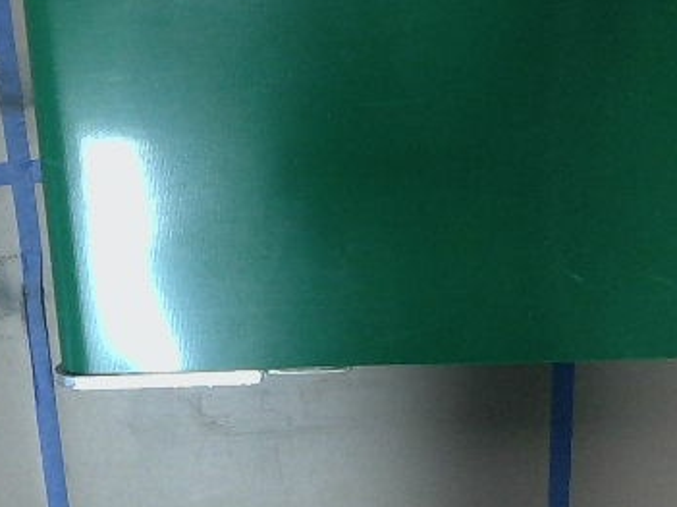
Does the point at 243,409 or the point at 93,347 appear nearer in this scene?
the point at 93,347

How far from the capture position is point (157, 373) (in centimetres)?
34.1

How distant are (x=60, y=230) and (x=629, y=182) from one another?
8.29 inches

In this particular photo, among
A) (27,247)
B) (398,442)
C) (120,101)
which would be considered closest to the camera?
(120,101)

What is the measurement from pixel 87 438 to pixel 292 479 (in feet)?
0.33

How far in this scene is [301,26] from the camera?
0.32m

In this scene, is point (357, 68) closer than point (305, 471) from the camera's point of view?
Yes

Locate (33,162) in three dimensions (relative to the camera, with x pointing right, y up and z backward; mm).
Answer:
(-136, 41, -390)

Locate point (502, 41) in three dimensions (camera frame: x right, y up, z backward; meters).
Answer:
(0.057, 0.075, -0.322)

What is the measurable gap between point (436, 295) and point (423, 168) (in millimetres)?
48

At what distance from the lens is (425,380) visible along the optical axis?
0.42 m

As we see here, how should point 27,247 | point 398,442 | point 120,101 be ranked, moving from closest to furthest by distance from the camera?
point 120,101 < point 27,247 < point 398,442

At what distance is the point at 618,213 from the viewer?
1.110 feet

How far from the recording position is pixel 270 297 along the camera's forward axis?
1.109ft

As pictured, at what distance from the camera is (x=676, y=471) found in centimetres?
43.3

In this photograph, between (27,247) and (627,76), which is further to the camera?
(27,247)

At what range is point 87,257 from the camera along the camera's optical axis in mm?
330

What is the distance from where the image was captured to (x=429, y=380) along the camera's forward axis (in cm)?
41.9

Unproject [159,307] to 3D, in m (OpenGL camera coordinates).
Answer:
(-0.068, -0.021, -0.336)

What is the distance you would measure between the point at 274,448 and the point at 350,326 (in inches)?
4.34

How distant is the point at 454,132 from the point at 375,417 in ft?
0.51

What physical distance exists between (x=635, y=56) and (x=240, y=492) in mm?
260

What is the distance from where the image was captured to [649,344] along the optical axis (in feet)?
1.14
